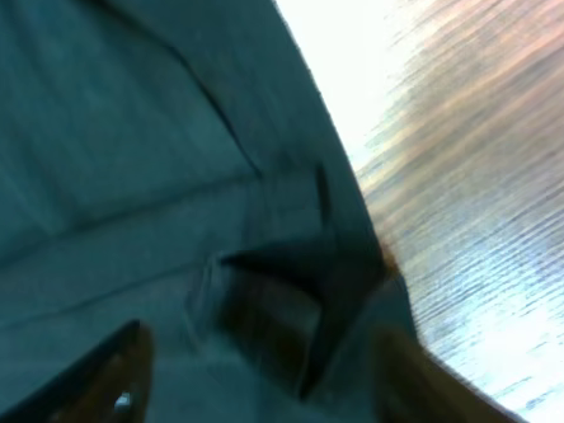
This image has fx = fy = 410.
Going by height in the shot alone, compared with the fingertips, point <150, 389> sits lower.
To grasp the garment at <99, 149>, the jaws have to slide left.
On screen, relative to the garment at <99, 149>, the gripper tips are lower.
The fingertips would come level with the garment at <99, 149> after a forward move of 9 centimetres.
